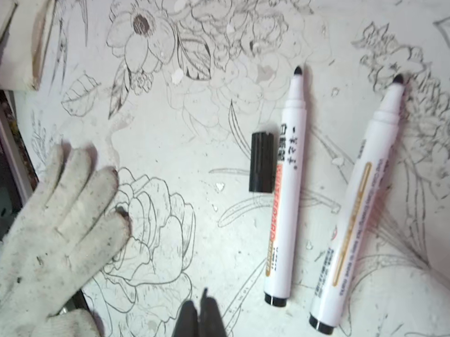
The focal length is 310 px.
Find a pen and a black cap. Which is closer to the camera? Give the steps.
Pen: at (335, 278), depth ~ 15.5 cm
Black cap: at (261, 180), depth ~ 18.4 cm
Compare the depths: 15.5 < 18.4
Answer: pen
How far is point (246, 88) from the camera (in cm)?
21.0
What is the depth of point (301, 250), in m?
0.178
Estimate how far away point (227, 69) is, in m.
0.220
